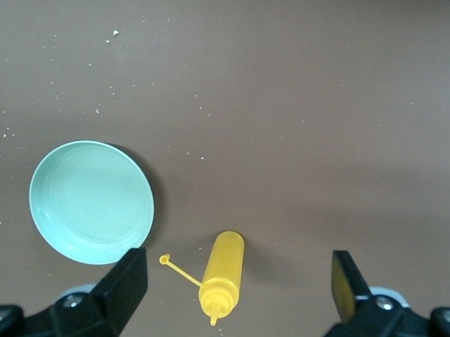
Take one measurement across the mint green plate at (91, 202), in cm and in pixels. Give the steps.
Physical span: about 19.1 cm
Edge pixels: (42, 234), (140, 169)
Span in the image = sqrt((140 - 42)^2 + (234 - 169)^2) = 118 px
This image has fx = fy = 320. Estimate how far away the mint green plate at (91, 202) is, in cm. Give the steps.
Distance from the camera = focal length * physical span / span in the image = 320 * 19.1 / 118 = 51.8 cm
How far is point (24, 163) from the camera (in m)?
0.509
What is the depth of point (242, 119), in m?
0.480
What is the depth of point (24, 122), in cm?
49.9
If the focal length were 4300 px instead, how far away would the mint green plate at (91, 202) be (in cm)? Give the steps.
Distance from the camera = focal length * physical span / span in the image = 4300 * 19.1 / 118 = 696.0 cm
